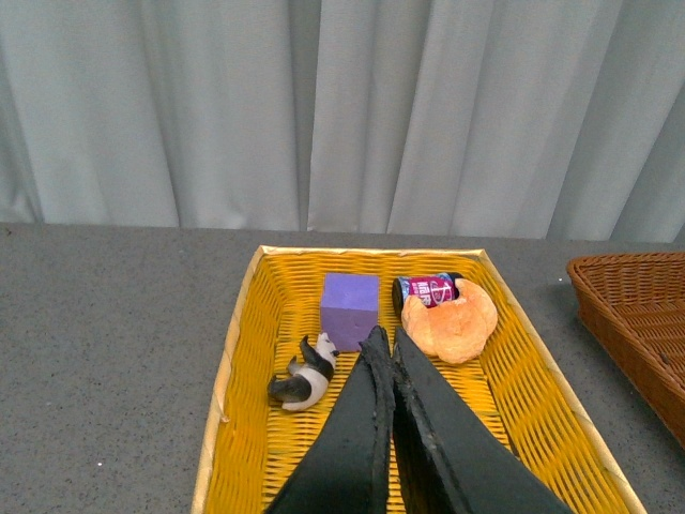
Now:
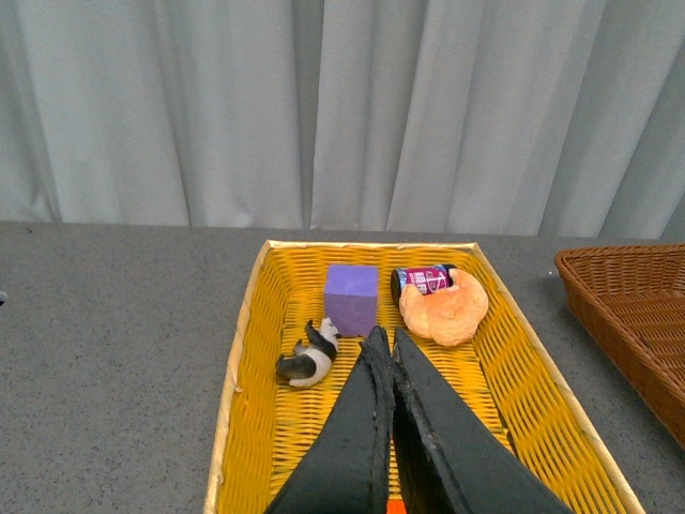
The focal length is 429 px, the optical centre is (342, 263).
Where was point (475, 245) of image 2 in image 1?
[482, 252]
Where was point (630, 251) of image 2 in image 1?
[647, 258]
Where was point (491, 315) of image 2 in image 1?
[500, 330]
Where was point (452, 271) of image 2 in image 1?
[458, 281]
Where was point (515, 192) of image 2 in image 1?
[523, 193]
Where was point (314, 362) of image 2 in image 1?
[309, 383]
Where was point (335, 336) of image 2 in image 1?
[332, 354]
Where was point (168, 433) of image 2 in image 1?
[149, 462]
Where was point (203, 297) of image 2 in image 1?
[192, 306]
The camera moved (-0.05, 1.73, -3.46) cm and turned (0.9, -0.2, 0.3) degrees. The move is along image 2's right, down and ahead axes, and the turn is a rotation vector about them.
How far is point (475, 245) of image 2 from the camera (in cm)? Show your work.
In image 1: (482, 252)
Lens distortion: small
Corrected for the turn = (482, 252) rotated by (-0.9, 0.2, -0.3) degrees = (484, 258)
Parallax in y = 258 - 245 = 13 px
Pixels from centre = 258 - 263 = -5 px
Depth = (focal length · move down - pixels from centre · move ahead) / parallax = (429 · 1.73 - (-5) · (-3.46)) / 13 = (742.17 - 17.3) / 13 = 724.87 / 13 = 55.8 cm
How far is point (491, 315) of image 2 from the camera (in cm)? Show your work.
In image 1: (500, 330)
Lens distortion: small
Corrected for the turn = (500, 330) rotated by (-0.9, 0.2, -0.3) degrees = (502, 336)
Parallax in y = 336 - 315 = 21 px
Pixels from centre = 336 - 263 = 73 px
Depth = (focal length · move down - pixels from centre · move ahead) / parallax = (429 · 1.73 - 73 · (-3.46)) / 21 = (742.17 - (-252.58)) / 21 = 994.75 / 21 = 47.4 cm
